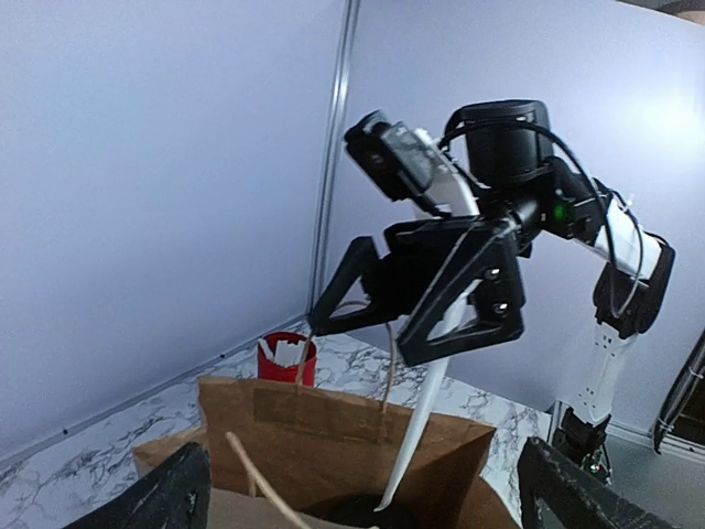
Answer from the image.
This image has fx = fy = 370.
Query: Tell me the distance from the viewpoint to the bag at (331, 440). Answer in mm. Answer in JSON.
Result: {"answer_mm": 313}
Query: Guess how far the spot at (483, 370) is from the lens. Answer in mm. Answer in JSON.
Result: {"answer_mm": 880}
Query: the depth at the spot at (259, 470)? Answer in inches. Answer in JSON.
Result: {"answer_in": 12.9}
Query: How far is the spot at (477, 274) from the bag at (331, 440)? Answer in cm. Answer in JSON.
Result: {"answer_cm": 21.8}
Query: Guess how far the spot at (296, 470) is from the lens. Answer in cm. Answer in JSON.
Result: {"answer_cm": 33.0}
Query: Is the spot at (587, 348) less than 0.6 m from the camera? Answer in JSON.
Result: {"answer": false}
